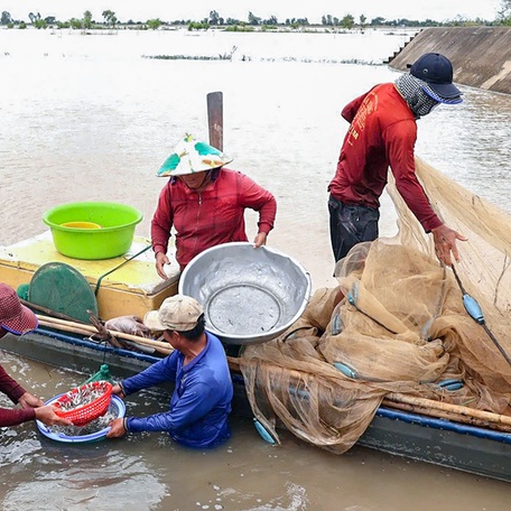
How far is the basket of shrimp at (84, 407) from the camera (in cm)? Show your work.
Opposite edges: (56, 414), (113, 386)
Actual size ~ 41.0 cm
Apparent size = sqrt((113 - 56)**2 + (414 - 386)**2) = 64 px
Focal length ~ 620 px
Distance from the camera = focal length * actual size / apparent size = 620 * 41.0 / 64 = 397.2 cm
